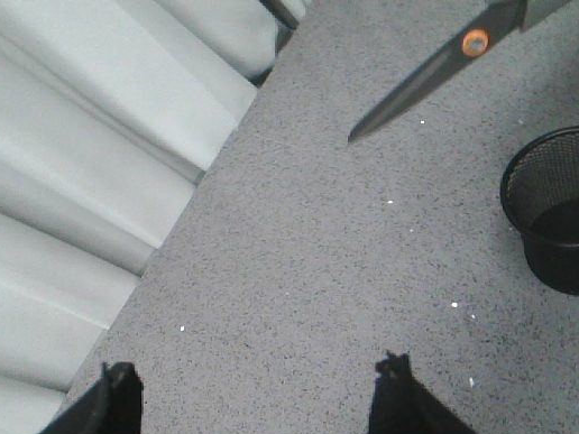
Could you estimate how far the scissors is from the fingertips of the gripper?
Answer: 19.1cm
